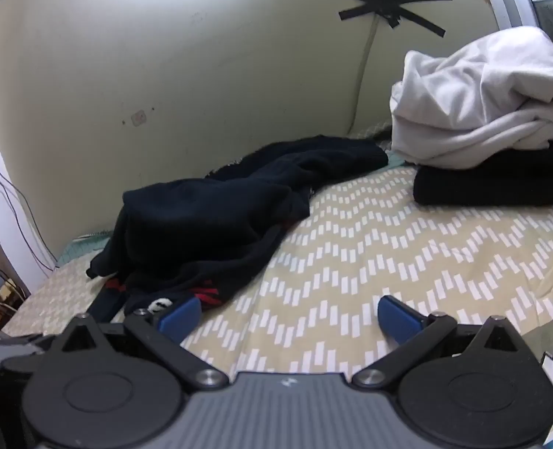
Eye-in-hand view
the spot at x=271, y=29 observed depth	44.0 cm
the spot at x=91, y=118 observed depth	53.9 cm
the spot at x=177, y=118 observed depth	53.9 cm
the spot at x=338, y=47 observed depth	44.6 cm
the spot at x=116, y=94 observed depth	51.3 cm
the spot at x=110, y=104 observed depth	52.5 cm
